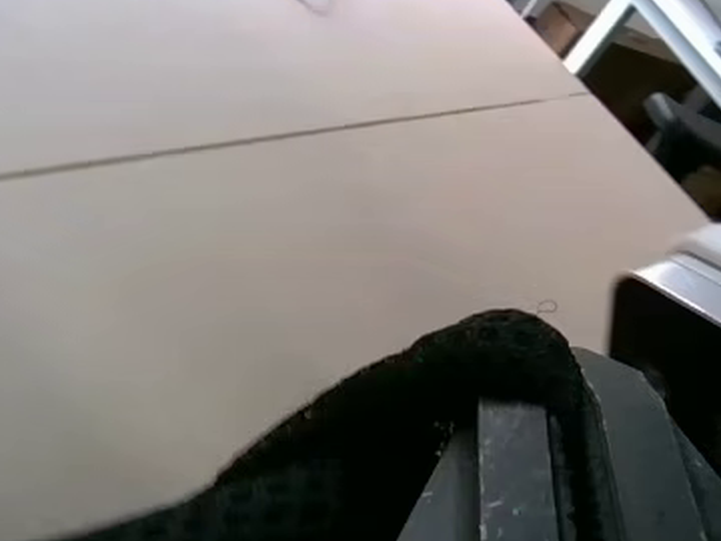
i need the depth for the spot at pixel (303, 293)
287 millimetres
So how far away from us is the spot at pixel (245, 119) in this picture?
338 millimetres
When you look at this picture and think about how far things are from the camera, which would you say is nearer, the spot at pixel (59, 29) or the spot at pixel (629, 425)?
The spot at pixel (629, 425)
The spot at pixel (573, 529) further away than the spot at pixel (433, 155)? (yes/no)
No
